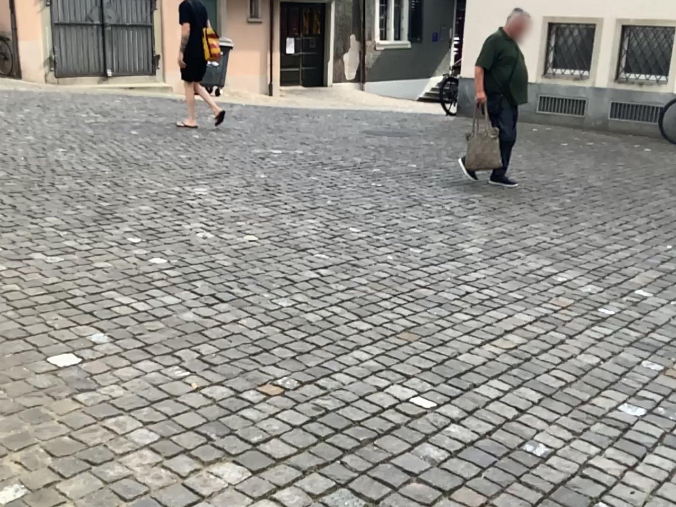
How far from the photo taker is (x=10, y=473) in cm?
246

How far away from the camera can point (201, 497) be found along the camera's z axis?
8.02 feet

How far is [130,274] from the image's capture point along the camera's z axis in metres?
4.45

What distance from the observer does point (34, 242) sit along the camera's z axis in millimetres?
4890

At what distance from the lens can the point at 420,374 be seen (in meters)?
3.53

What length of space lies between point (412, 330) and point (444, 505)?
1.52m

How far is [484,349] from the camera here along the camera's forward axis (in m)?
3.88

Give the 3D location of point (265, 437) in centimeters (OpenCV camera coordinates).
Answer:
(-25, 63, 284)

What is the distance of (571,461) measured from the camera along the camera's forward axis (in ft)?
9.66

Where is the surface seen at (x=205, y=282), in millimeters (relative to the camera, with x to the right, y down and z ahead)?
(-700, 153, 4439)

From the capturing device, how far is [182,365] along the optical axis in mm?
3355

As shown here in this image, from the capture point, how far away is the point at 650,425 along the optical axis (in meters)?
3.30

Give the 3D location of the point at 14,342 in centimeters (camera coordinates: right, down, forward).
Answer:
(-133, 36, 342)

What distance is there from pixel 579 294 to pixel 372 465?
8.44 feet
